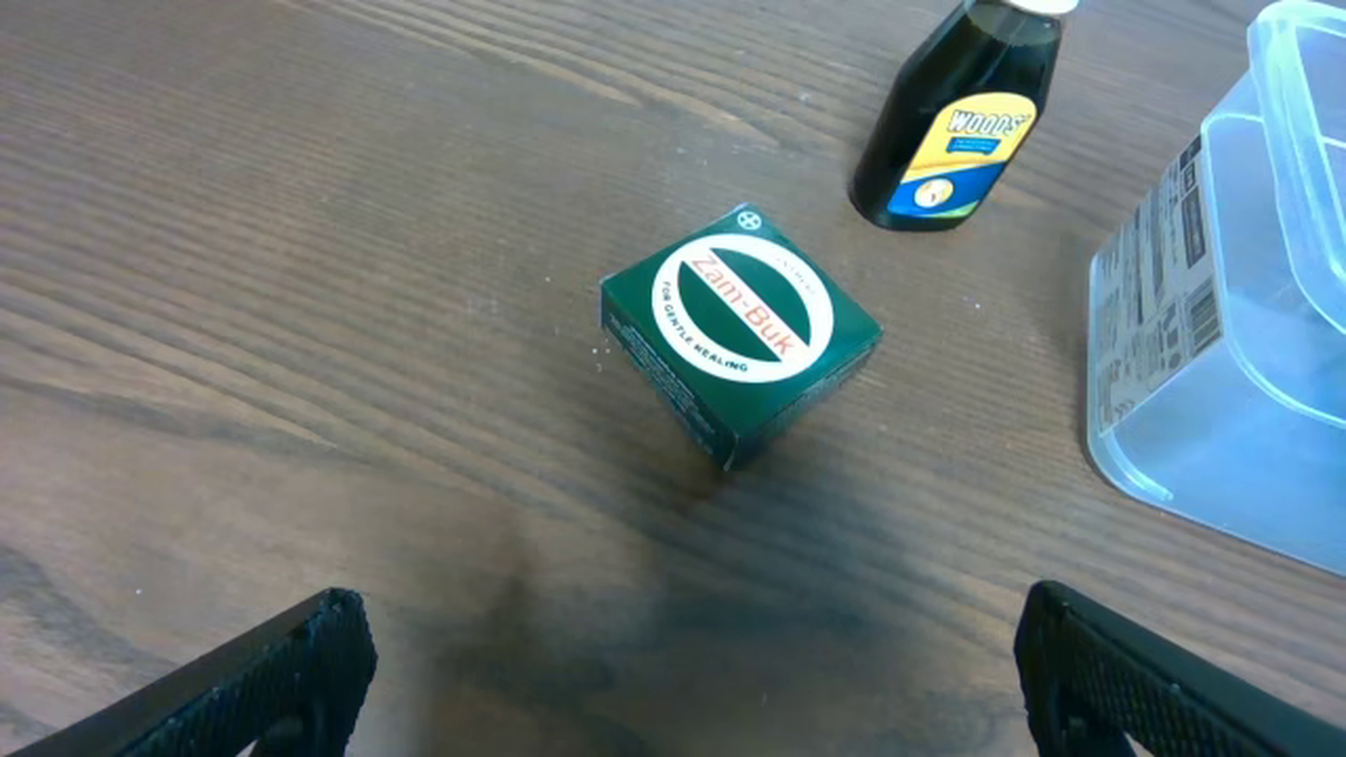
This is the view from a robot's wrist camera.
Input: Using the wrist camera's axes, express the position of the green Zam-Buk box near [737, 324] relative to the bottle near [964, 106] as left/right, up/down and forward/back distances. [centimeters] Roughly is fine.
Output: 8 cm left, then 7 cm down, then 2 cm back
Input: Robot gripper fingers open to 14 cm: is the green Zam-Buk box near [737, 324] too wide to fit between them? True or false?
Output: false
